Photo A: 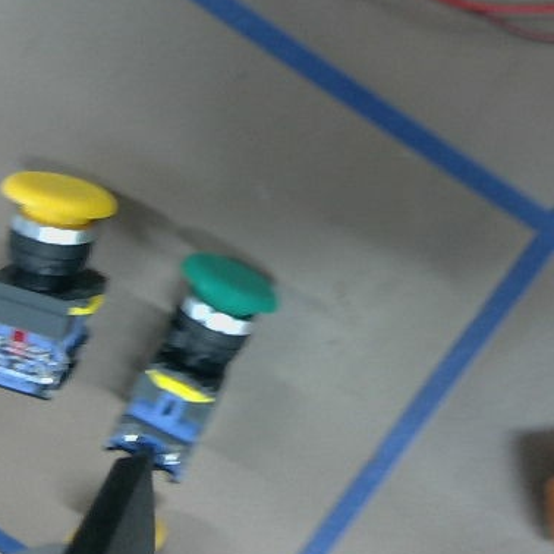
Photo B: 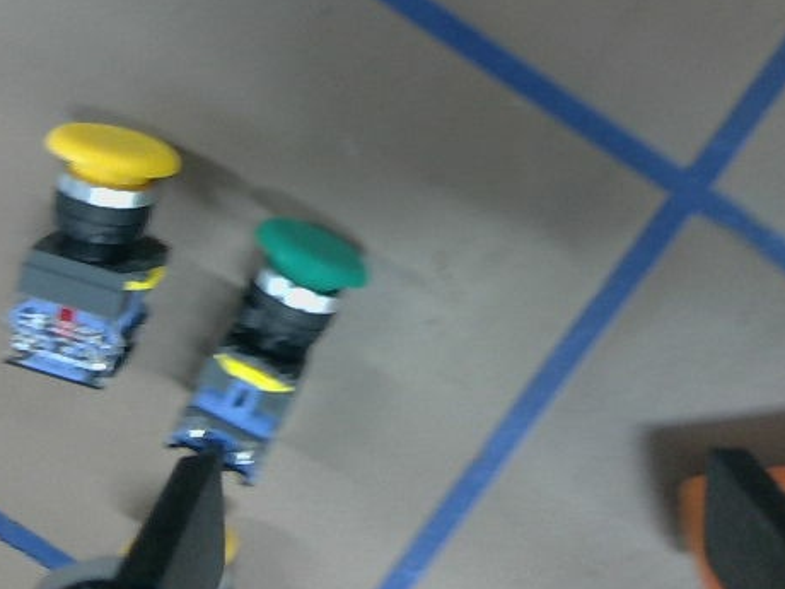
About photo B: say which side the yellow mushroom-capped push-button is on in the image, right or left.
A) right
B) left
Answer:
B
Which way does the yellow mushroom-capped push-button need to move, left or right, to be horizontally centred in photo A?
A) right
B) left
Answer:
A
